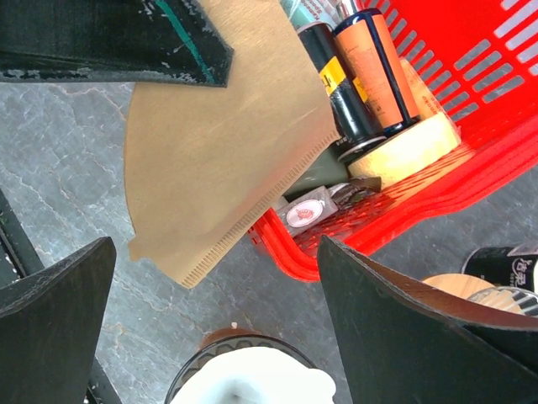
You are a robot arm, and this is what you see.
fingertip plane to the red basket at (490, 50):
24cm
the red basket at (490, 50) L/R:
right
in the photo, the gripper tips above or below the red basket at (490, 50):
below
